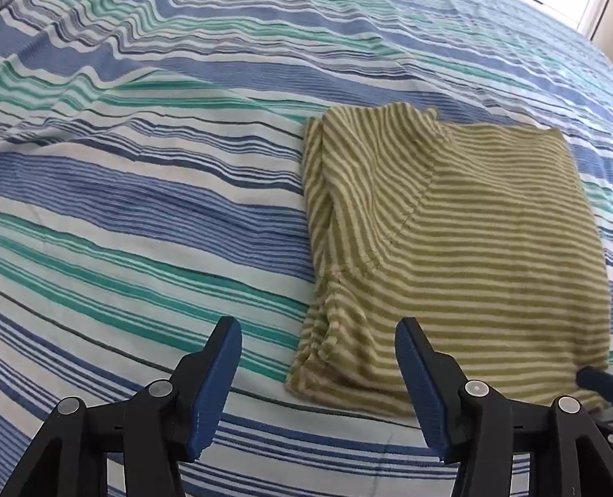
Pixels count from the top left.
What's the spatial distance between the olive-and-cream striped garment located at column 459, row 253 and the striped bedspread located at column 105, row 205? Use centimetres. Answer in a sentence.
It's about 24.7 centimeters.

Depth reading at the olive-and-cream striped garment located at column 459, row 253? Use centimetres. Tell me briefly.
Roughly 20.0 centimeters.

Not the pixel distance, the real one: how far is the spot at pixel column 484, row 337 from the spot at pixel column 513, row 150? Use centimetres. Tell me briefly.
Straight line: 19.3 centimeters.

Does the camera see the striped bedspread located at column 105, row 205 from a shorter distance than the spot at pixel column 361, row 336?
No

